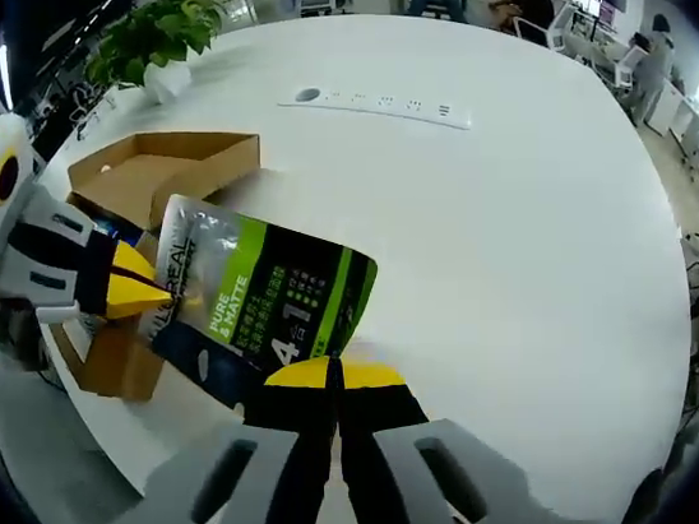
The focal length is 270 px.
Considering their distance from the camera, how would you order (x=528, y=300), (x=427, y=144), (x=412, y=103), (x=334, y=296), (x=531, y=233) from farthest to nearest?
(x=412, y=103)
(x=427, y=144)
(x=531, y=233)
(x=528, y=300)
(x=334, y=296)

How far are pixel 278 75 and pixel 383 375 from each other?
541mm

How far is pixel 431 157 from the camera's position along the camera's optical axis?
27.7 cm

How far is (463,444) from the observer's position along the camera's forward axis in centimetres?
5.3

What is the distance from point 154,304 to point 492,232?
0.282 m

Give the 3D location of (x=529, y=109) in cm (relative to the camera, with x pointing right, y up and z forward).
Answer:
(29.6, 23.5, 30.7)

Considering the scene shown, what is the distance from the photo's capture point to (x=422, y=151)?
11.15 inches

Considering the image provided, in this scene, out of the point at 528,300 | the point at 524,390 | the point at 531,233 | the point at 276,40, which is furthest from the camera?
the point at 276,40

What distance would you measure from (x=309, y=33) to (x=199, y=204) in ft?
2.316

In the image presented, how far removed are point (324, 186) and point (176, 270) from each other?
175mm

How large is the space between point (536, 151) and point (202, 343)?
16.13 inches

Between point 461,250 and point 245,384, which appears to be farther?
point 461,250

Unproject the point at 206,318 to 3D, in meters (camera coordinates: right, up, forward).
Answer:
(-0.090, -0.037, 0.151)

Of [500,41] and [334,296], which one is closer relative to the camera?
[334,296]

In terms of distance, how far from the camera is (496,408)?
0.166 meters

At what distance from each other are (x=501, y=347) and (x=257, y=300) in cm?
18.7

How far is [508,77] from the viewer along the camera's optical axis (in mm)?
353

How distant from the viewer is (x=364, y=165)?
282mm

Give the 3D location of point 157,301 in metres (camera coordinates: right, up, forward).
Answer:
(-0.123, -0.028, 0.140)

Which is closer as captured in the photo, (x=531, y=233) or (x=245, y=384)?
(x=245, y=384)

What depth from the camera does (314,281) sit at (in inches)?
5.33

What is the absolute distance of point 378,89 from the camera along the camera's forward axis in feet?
1.153

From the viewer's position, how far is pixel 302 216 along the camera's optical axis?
0.862 ft
